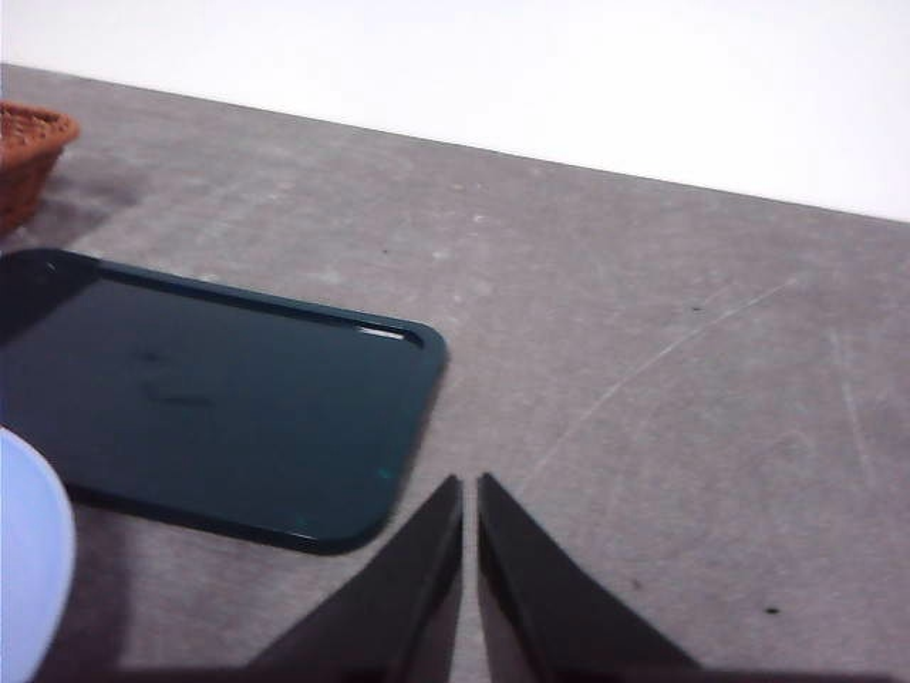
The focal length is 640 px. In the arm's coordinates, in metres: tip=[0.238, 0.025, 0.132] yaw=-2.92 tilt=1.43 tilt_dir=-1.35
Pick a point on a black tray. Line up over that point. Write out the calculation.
Black tray: pixel (213, 400)
Where the gripper would land: below the image
Offset right in the image ~ -0.113 m
Offset up in the image ~ 0.157 m
Image right, in the arm's axes = (cos(yaw), sin(yaw)) = (cos(-2.92), sin(-2.92)) = (-0.976, -0.220)
Image up, in the arm's axes = (-sin(yaw), cos(yaw)) = (0.220, -0.976)
Move = offset right * image right + offset up * image up = -0.113 * (-0.976, -0.220) + 0.157 * (0.220, -0.976) = (0.145, -0.128) m
Target = tip + move = (0.238, 0.025) + (0.145, -0.128) = (0.383, -0.103) m
Distance to move = sqrt(0.145**2 + (-0.128)**2) = 0.193 m
Lined up to begin with (within 0.02 m)? 0.193 >= 0.02, so no
